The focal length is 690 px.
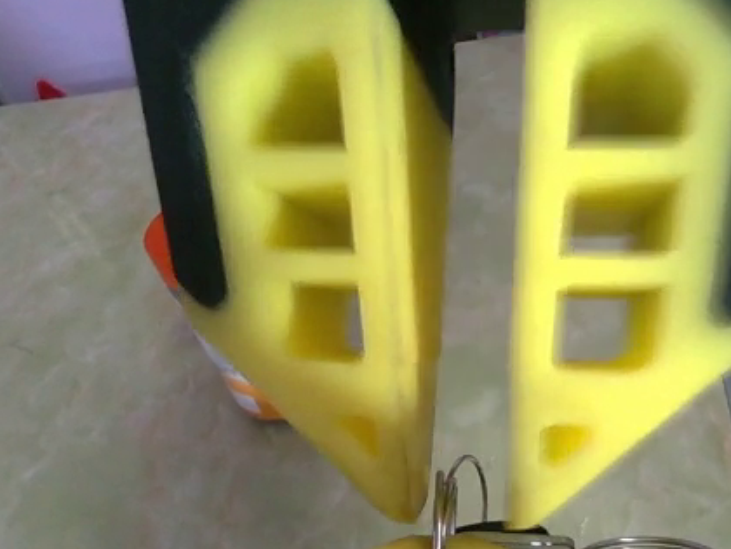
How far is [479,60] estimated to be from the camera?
0.593m

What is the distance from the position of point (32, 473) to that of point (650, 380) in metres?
0.361

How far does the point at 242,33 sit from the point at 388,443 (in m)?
0.048

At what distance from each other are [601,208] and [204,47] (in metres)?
0.045

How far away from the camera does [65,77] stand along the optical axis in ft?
2.656

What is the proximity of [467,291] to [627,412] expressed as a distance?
1.008ft

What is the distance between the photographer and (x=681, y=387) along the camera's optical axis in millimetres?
70

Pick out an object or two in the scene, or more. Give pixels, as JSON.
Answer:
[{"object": "thin metal keyring", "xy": [441, 508]}]

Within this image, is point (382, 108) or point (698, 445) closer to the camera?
point (382, 108)

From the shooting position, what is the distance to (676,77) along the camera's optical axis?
0.064 meters

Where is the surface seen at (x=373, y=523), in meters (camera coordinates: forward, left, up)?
(0.284, -0.003, -0.105)

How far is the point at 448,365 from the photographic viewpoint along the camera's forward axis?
34.1cm

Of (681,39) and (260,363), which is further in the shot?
(260,363)

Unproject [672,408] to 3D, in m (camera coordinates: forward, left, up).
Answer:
(0.071, -0.034, -0.015)

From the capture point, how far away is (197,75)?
74mm

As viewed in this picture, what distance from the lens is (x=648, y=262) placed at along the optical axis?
0.067 metres

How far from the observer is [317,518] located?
0.293 m

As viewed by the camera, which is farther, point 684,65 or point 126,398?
point 126,398
